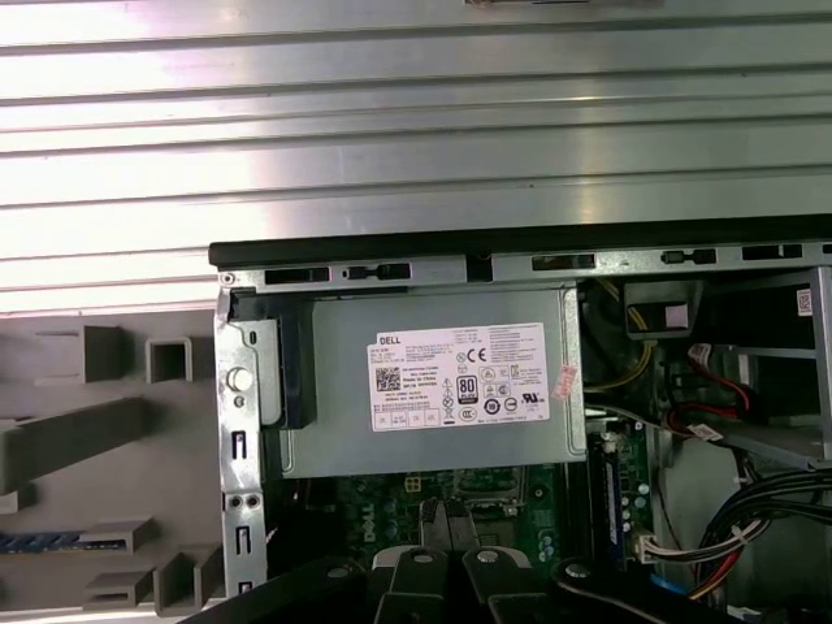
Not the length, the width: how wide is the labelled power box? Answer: 74 millimeters.
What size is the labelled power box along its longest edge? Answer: 106 millimeters.
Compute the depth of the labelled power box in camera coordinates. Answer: 223 millimeters.
